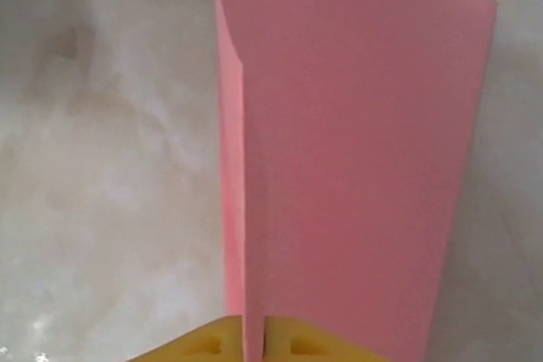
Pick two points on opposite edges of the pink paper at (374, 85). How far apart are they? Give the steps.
Physical size ≈ 6.9 cm
Opposite edges: (221, 94), (482, 79)
Apparent size = √((482 − 221)² + (94 − 79)²) = 261 px
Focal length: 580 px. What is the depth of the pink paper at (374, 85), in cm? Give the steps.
Depth = focal length × physical size / apparent size = 580 × 6.9 / 261 = 15.3 cm
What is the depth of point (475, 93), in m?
0.15
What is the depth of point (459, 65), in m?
0.15
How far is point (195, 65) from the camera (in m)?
0.17
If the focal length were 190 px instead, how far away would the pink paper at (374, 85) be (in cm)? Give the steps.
Depth = focal length × physical size / apparent size = 190 × 6.9 / 261 = 5.0 cm
